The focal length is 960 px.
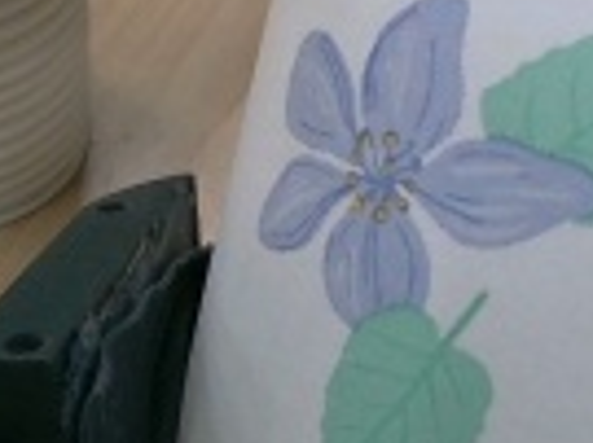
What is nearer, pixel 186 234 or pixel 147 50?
pixel 186 234

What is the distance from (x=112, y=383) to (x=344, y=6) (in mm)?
34

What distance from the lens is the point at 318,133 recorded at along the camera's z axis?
0.233 feet

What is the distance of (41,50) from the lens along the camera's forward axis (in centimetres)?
19.8

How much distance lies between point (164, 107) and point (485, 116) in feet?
0.654

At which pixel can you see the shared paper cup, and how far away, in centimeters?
(586,230), 6.2 centimeters

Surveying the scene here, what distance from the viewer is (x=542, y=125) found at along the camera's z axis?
0.203ft

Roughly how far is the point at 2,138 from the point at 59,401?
0.476 feet

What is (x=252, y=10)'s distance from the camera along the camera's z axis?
284mm

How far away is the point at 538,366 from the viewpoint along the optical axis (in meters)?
0.064

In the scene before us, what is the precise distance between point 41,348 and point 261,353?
1.6 centimetres

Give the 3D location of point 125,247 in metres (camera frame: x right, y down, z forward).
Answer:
(-0.015, 0.002, 0.086)

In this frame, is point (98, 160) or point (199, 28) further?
point (199, 28)

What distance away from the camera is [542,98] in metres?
0.062

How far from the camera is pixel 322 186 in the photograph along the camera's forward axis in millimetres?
71

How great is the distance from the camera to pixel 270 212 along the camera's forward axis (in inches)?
2.96

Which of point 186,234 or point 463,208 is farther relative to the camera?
point 186,234

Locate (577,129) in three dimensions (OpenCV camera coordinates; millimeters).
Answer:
(19, -6, 61)
